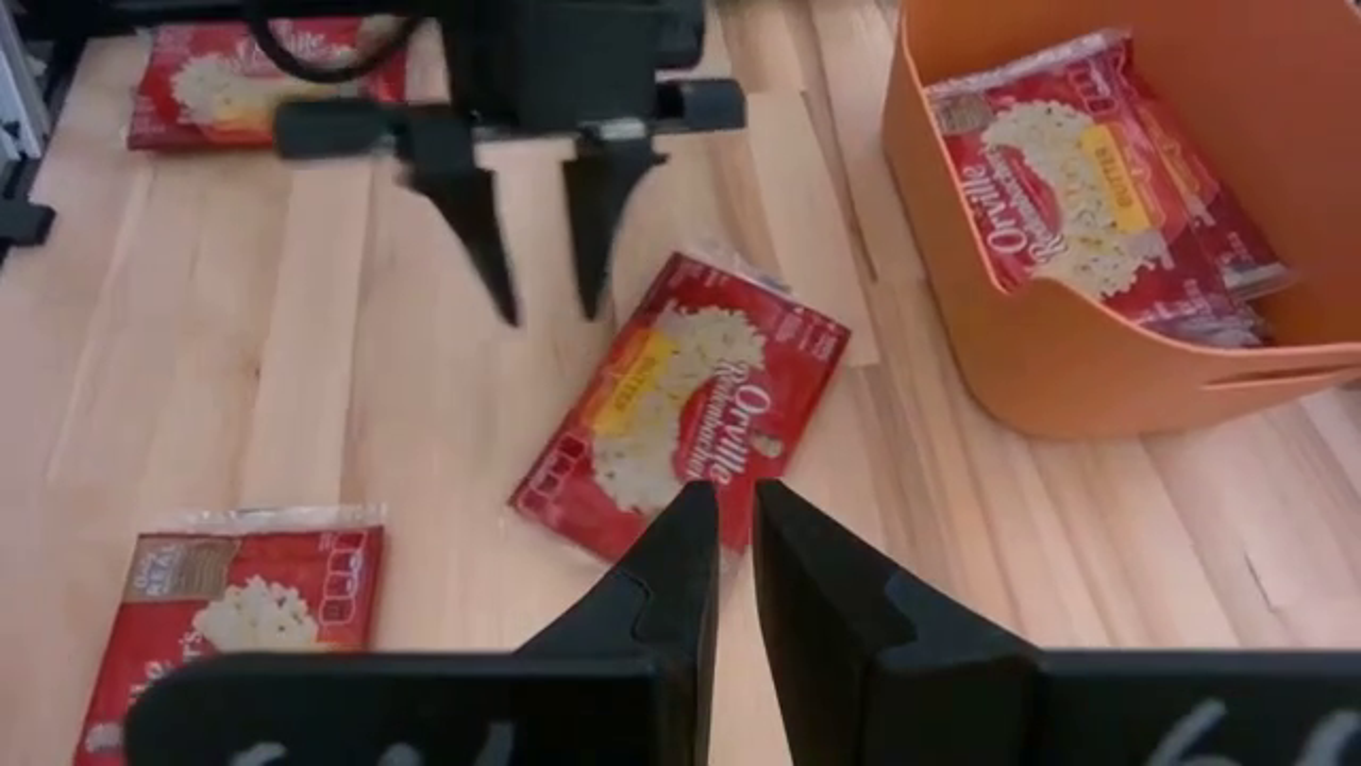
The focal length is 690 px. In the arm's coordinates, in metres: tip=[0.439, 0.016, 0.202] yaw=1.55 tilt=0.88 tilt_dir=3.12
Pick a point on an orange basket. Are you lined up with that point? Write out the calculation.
Orange basket: at (1249, 62)
Where the gripper would land, going straight down: (698, 673)
Gap right in the picture ≈ 0.281 m
Gap up in the picture ≈ 0.280 m
Picture right, in the arm's axes = (cos(yaw), sin(yaw)) = (cos(1.55), sin(1.55)) = (0.021, 1.000)
Picture up, in the arm's axes = (-sin(yaw), cos(yaw)) = (-1.000, 0.021)
Move = gap right × picture right + gap up × picture up = 0.281 × (0.021, 1.000) + 0.280 × (-1.000, 0.021) = (-0.274, 0.287) m
New position = tip + move = (0.439, 0.016) + (-0.274, 0.287) = (0.165, 0.303) m
Length of the move = √((-0.274)² + 0.287²) = 0.397 m
Lined up (within 0.02 m)? 0.397 ≥ 0.02, so no
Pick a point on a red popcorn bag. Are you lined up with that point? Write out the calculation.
Red popcorn bag: at (692, 411)
Where the gripper would land, going straight down: (698, 673)
Gap right in the picture ≈ -0.002 m
Gap up in the picture ≈ 0.114 m
Picture right, in the arm's axes = (cos(yaw), sin(yaw)) = (cos(1.55), sin(1.55)) = (0.021, 1.000)
Picture up, in the arm's axes = (-sin(yaw), cos(yaw)) = (-1.000, 0.021)
Move = gap right × picture right + gap up × picture up = -0.002 × (0.021, 1.000) + 0.114 × (-1.000, 0.021) = (-0.114, 0.000) m
New position = tip + move = (0.439, 0.016) + (-0.114, 0.000) = (0.325, 0.016) m
Length of the move = √((-0.114)² + 0.000²) = 0.114 m
Lined up (within 0.02 m)? 0.114 ≥ 0.02, so no
